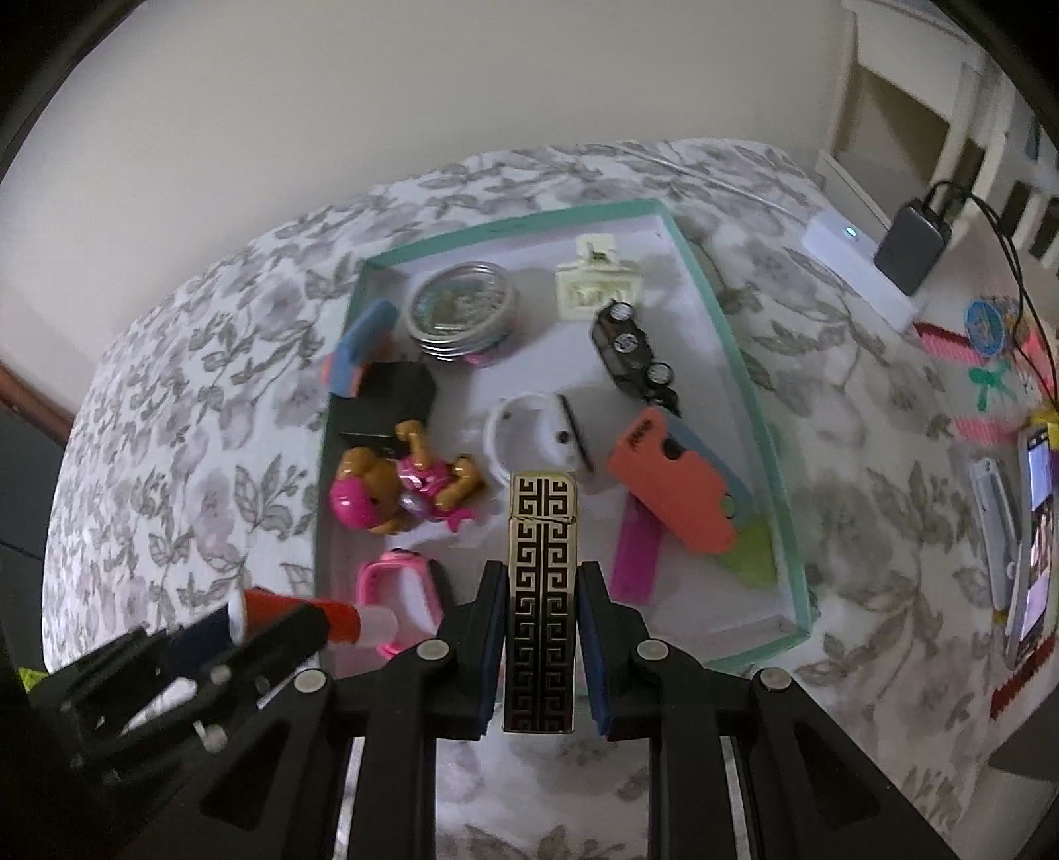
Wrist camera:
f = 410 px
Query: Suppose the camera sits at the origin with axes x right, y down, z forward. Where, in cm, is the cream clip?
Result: 3.5, -10.6, 22.1
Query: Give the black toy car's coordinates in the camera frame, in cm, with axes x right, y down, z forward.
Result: 5.0, -5.6, 19.4
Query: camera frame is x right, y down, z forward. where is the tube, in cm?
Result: -7.6, 6.1, 13.8
